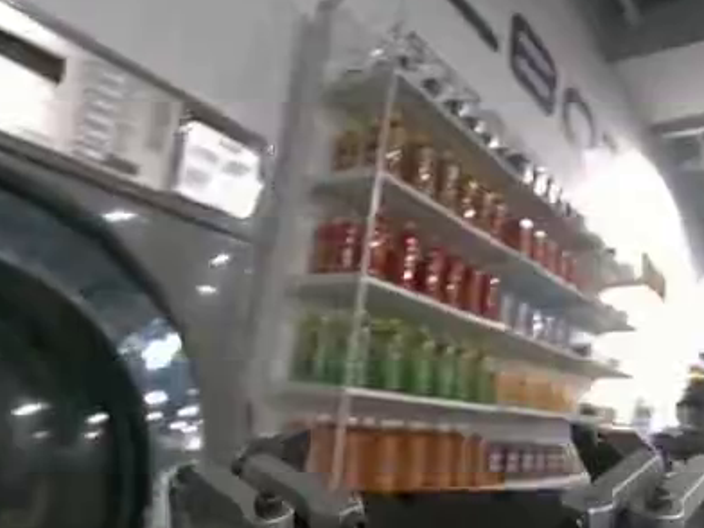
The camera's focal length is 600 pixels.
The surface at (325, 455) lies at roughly 170.2cm from the camera.
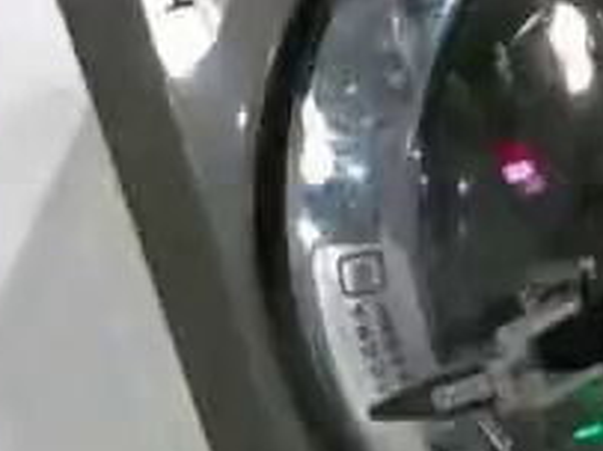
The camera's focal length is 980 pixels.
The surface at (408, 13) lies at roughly 58.2cm from the camera.
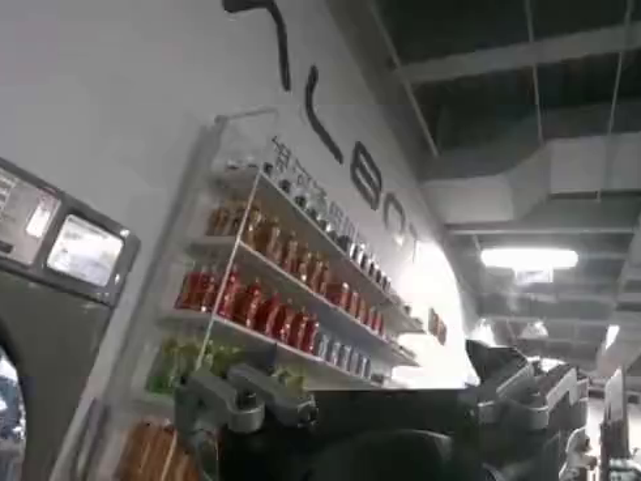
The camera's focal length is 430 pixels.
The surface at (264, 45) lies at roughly 244.4cm from the camera.
